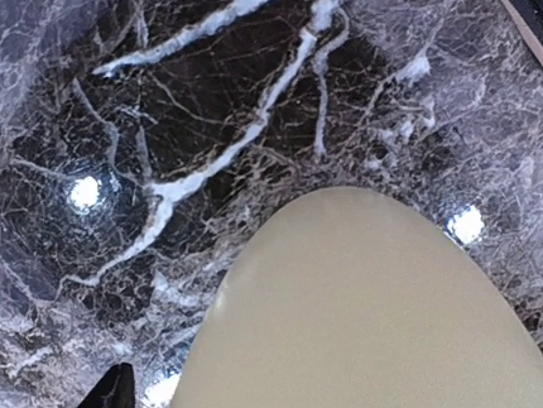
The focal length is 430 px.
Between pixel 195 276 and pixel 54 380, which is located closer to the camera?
pixel 195 276

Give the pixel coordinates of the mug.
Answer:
(375,331)

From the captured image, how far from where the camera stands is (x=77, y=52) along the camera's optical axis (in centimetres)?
12.4

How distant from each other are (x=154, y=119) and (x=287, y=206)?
0.051m

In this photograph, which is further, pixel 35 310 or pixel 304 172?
pixel 35 310

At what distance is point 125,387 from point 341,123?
0.312ft

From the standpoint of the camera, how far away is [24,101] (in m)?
0.131

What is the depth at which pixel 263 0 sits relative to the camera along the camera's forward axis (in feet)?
0.381

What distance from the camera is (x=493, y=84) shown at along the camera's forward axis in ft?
0.401

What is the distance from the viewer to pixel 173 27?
4.73 inches

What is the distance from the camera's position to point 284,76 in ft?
0.411

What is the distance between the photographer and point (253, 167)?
0.137 meters

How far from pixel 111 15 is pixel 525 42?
13.2 centimetres

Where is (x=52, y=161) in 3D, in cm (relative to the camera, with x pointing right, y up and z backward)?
(-7.8, 1.5, -14.0)

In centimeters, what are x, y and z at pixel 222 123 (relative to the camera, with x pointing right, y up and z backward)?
(-1.5, 2.5, -13.2)

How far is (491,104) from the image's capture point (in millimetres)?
125

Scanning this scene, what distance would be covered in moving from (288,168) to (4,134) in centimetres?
10.4

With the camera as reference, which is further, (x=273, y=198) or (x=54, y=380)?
(x=54, y=380)
